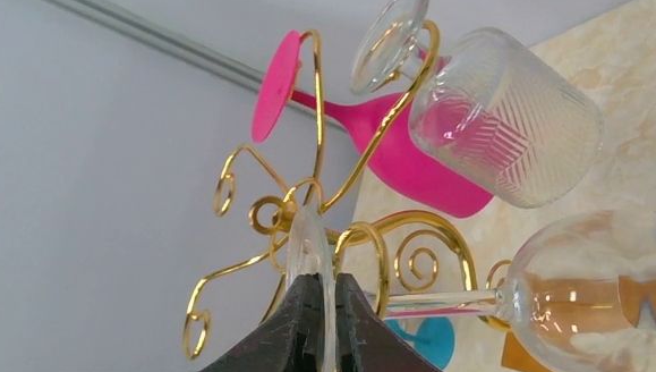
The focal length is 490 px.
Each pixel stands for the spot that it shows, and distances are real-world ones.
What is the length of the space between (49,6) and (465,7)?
0.62 metres

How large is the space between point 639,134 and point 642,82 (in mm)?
56

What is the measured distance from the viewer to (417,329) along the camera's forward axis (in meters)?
0.64

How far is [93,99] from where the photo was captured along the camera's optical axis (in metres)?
0.79

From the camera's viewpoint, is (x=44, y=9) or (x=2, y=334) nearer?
(x=2, y=334)

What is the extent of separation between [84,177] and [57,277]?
6.14 inches

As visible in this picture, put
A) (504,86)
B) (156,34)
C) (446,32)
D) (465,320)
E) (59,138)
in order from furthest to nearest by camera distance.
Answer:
(156,34) → (59,138) → (446,32) → (465,320) → (504,86)

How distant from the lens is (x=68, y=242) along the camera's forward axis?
2.444 ft

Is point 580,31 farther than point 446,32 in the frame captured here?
No

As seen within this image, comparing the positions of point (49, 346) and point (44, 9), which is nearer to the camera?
point (49, 346)

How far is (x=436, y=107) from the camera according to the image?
0.23 meters

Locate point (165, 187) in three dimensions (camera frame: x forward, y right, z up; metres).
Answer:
(0.822, -0.269, -0.004)

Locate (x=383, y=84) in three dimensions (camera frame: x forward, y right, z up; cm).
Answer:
(21.8, 2.5, 4.4)

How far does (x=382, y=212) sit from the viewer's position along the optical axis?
0.82 metres

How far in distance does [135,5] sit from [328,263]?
78.2 cm

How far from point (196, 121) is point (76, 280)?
12.59 inches

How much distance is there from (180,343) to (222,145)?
34.3 cm

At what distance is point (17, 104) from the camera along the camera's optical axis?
0.74m

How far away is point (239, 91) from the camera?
35.51 inches

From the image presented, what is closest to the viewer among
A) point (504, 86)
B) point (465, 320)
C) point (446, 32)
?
point (504, 86)

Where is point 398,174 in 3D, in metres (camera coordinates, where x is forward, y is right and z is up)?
(0.342, 0.049, 0.008)

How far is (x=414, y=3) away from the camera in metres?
0.21

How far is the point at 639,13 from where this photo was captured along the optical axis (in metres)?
0.51
